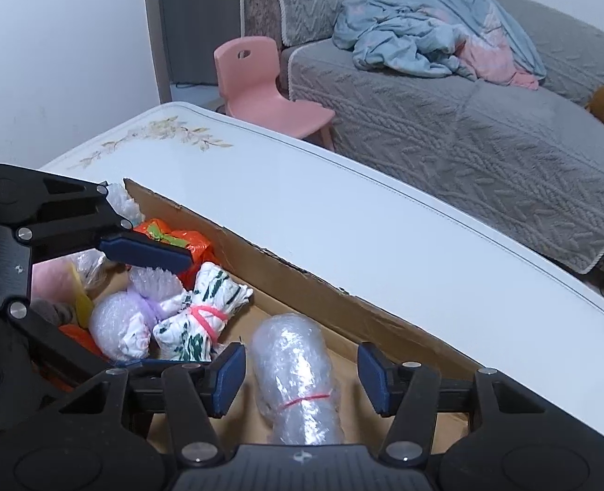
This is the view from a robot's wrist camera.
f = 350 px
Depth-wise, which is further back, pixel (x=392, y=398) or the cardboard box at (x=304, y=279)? the cardboard box at (x=304, y=279)
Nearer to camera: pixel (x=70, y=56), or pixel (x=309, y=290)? pixel (x=309, y=290)
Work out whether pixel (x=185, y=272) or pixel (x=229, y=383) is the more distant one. pixel (x=185, y=272)
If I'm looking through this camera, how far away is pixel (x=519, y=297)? 20.9 centimetres
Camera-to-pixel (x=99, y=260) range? 19.6 centimetres
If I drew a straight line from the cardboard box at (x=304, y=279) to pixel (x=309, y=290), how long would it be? 0.7 centimetres
